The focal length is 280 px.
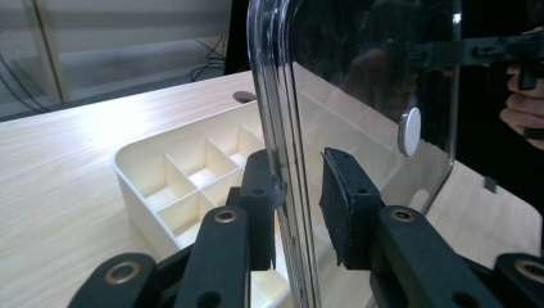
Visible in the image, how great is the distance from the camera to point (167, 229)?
0.211 m

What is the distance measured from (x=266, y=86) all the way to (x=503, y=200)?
1.969 ft

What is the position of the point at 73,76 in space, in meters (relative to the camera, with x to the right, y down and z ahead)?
(-1.044, -0.409, 1.460)

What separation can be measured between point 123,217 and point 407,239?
0.298 m

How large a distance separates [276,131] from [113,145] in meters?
0.347

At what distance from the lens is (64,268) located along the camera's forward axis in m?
0.241

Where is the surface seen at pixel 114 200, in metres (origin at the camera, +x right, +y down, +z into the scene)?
(-0.170, 0.052, 0.301)

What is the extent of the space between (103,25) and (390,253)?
1570 mm

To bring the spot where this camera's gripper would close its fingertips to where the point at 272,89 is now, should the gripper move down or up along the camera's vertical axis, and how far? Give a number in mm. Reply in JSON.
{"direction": "up", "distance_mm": 25}

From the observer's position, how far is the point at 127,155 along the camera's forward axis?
0.877 ft

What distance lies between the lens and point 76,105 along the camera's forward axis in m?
1.328

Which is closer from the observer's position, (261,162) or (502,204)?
(261,162)

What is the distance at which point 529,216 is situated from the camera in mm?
478

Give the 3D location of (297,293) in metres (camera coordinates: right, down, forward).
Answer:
(0.009, 0.050, 0.099)

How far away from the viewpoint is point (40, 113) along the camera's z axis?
1220mm

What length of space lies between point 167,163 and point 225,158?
6.5 centimetres

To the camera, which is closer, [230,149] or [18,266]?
[18,266]

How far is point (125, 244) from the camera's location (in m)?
0.269

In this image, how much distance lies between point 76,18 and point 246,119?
125.2 cm

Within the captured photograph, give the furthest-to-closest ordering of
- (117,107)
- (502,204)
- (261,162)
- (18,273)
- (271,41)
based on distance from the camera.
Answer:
(502,204) → (117,107) → (18,273) → (261,162) → (271,41)

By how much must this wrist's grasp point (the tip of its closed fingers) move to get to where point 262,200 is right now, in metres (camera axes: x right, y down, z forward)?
(-0.013, 0.006, -0.036)

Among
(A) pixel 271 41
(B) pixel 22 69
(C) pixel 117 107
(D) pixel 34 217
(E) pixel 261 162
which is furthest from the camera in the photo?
(B) pixel 22 69

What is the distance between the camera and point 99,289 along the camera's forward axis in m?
0.051

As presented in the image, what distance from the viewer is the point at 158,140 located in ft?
0.944

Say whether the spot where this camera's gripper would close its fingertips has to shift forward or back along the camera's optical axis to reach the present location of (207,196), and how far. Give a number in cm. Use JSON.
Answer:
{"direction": "forward", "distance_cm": 16.3}

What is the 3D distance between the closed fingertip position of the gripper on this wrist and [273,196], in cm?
3.3

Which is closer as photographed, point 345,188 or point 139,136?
point 345,188
